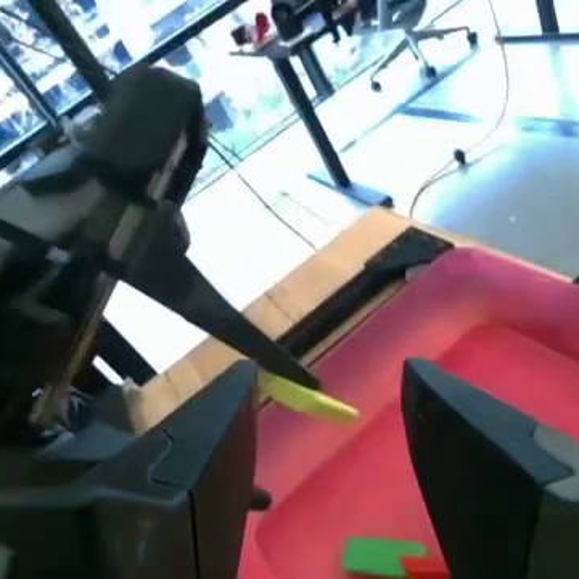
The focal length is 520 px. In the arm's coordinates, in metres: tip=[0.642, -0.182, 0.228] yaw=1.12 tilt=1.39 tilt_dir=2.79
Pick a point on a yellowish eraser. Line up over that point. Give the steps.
Yellowish eraser: pixel (306, 399)
Spot straight below the gripper: below the image
Gap right in the image ≈ -0.029 m
Gap up in the image ≈ 0.051 m
Image right, in the arm's axes = (cos(yaw), sin(yaw)) = (cos(1.12), sin(1.12)) = (0.436, 0.900)
Image up, in the arm's axes = (-sin(yaw), cos(yaw)) = (-0.900, 0.436)
Move = gap right * image right + gap up * image up = -0.029 * (0.436, 0.900) + 0.051 * (-0.900, 0.436) = (-0.059, -0.004) m
Target = tip + move = (0.642, -0.182) + (-0.059, -0.004) = (0.583, -0.186) m
Distance to move = sqrt((-0.059)^2 + (-0.004)^2) = 0.059 m
Lined up to begin with (within 0.02 m)? 0.059 >= 0.02, so no
